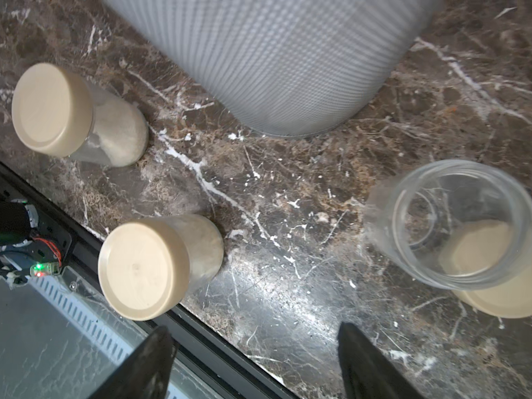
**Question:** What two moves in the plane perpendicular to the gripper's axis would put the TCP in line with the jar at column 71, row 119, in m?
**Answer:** left 0.176 / up 0.058

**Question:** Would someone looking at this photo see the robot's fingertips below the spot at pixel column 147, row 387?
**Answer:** no

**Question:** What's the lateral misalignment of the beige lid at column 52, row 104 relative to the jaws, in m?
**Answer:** left 0.196

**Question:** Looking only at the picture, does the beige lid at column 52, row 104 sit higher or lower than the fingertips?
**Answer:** higher

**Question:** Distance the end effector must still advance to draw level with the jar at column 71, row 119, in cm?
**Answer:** 16.5

